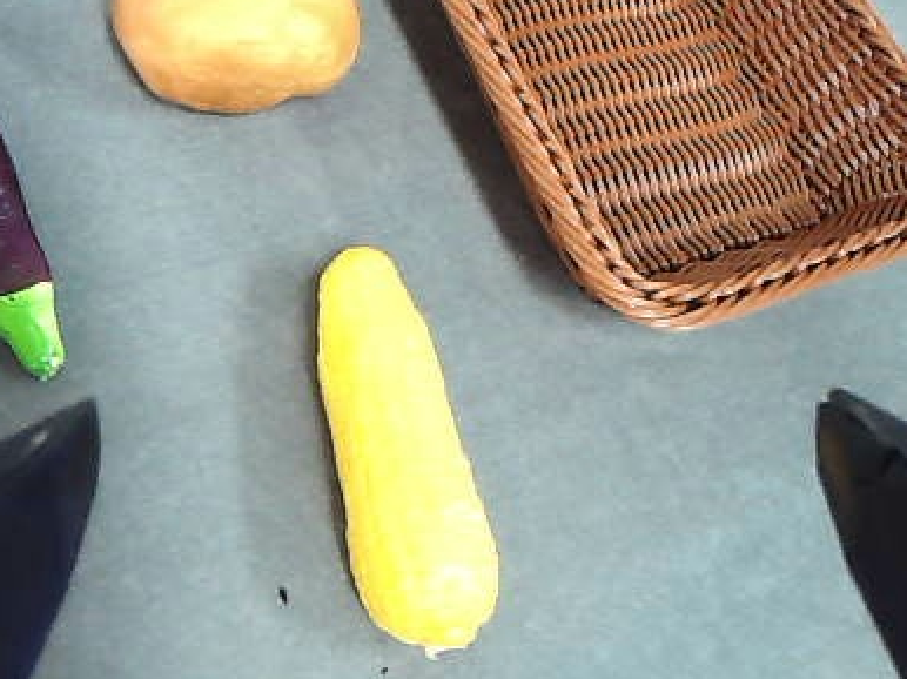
Is the brown wicker basket seen at (729, 144) less than 20 cm from the gripper's fingertips?

no

